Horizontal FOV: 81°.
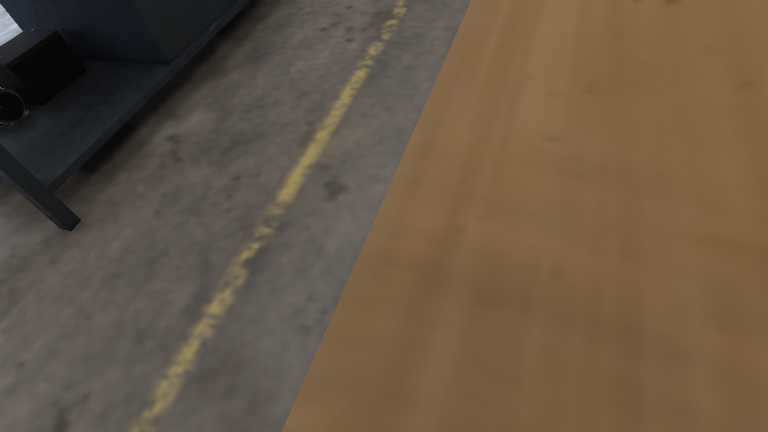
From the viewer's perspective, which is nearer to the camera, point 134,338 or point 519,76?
point 519,76

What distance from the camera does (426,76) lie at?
1.719 metres

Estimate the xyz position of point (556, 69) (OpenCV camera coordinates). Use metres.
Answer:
(0.066, -0.056, 0.170)

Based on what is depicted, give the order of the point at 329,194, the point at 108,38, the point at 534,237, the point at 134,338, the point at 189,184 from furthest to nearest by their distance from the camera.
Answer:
the point at 108,38 > the point at 189,184 > the point at 329,194 > the point at 134,338 > the point at 534,237

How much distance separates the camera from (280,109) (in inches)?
68.23

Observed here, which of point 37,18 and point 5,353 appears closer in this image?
point 5,353

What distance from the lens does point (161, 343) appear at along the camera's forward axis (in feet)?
3.760

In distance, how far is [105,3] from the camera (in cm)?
163.2

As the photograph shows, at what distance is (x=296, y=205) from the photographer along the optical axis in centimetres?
138.6

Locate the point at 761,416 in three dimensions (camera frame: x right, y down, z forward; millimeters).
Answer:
(75, 40, 88)

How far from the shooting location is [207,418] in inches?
39.47

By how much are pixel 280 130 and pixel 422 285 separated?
1611mm

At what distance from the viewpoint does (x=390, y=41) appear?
1930mm

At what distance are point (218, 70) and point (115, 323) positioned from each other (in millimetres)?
1236

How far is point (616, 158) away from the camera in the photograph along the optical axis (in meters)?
0.137

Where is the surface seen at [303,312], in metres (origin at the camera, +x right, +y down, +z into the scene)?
(-0.205, 0.246, 1.138)

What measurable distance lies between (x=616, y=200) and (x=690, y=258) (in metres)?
0.024

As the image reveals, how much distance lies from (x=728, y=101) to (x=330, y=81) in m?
1.764

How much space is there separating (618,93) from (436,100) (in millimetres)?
63

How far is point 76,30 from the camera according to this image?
1797mm

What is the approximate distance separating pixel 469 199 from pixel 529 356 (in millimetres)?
50

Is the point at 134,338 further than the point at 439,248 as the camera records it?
Yes

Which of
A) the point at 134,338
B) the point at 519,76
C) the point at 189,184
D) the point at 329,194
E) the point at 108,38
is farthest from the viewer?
the point at 108,38
